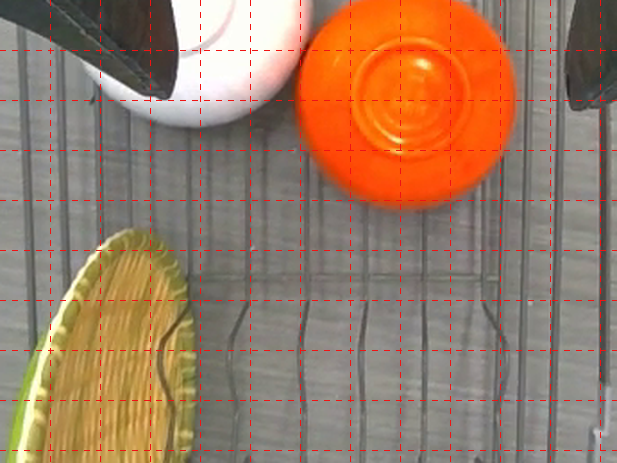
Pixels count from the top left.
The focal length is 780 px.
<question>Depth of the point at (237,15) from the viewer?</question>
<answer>Approx. 0.324m</answer>
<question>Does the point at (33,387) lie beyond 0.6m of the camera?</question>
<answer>No</answer>
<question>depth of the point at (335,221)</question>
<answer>Approx. 0.421m</answer>
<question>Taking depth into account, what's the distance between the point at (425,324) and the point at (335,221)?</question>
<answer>Approx. 0.075m</answer>
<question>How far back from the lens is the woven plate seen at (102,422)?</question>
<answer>Approx. 0.324m</answer>
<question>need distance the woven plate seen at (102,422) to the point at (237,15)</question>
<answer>Approx. 0.176m</answer>
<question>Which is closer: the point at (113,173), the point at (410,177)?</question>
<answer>The point at (410,177)</answer>
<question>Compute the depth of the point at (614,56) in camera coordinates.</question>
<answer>Approx. 0.119m</answer>
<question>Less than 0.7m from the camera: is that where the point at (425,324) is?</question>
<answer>Yes</answer>
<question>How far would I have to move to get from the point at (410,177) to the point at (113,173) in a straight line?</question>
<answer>Approx. 0.171m</answer>
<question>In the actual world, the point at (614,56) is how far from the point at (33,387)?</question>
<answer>Approx. 0.229m</answer>
